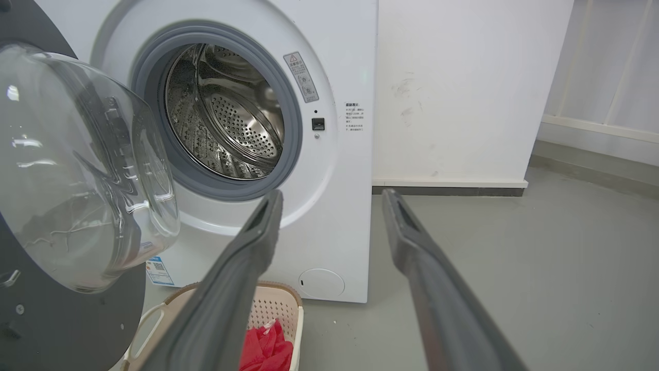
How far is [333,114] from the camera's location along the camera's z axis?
0.435 m

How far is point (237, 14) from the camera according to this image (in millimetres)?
387

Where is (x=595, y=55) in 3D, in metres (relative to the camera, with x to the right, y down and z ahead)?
(1.326, -0.635, 1.161)

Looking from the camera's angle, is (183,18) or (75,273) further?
(183,18)

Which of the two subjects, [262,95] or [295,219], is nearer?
[295,219]

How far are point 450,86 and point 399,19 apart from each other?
29.3 cm

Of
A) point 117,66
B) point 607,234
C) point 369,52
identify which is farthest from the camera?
point 607,234

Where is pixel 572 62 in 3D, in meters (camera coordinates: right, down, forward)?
(1.254, -0.619, 1.218)

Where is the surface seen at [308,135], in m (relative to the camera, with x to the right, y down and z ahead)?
(-0.034, -0.089, 0.467)

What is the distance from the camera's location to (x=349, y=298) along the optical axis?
634 millimetres

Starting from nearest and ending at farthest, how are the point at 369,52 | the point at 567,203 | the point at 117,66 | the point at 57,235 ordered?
the point at 57,235, the point at 369,52, the point at 117,66, the point at 567,203

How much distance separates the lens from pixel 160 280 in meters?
0.700

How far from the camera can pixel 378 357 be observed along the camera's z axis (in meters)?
0.549

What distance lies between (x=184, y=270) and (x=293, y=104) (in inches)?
20.92

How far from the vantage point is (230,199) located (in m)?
0.556

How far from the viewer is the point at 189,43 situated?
419 mm

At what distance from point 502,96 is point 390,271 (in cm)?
74.9

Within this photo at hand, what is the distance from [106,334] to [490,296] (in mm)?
790

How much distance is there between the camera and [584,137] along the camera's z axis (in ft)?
4.363

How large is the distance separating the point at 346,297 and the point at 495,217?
2.248ft

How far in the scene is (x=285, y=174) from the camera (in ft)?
1.675

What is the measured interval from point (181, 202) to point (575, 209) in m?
1.360

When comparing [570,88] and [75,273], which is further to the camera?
[570,88]
